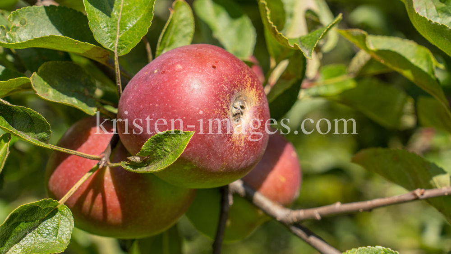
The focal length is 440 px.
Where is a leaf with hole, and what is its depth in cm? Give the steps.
Pixel: (158, 151)
Edge pixels: (126, 169), (193, 131)
Size in pixels = √((193 − 126)² + (169 − 131)²) = 77 px
Real size ≈ 3.2 cm
Distance = focal length × real size / size in pixels = 440 × 3.2 / 77 = 18.3 cm
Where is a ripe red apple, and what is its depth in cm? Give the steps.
Pixel: (112, 189)
Edge pixels: (53, 152), (171, 224)
Size in pixels = √((171 − 53)² + (224 − 152)²) = 138 px
Real size ≈ 7.1 cm
Distance = focal length × real size / size in pixels = 440 × 7.1 / 138 = 22.6 cm
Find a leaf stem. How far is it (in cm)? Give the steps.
Pixel: (75, 152)
Edge pixels: (47, 145), (101, 159)
Size in pixels = √((101 − 47)² + (159 − 145)²) = 56 px
Real size ≈ 2.5 cm
Distance = focal length × real size / size in pixels = 440 × 2.5 / 56 = 19.6 cm
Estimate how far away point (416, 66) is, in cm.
25.2
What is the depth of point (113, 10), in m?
0.215
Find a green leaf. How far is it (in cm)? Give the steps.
Pixel: (401, 59)
Edge pixels: (340, 30), (448, 103)
Size in pixels = √((448 − 340)² + (103 − 30)²) = 130 px
Real size ≈ 7.7 cm
Distance = focal length × real size / size in pixels = 440 × 7.7 / 130 = 26.1 cm
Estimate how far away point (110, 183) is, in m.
0.218
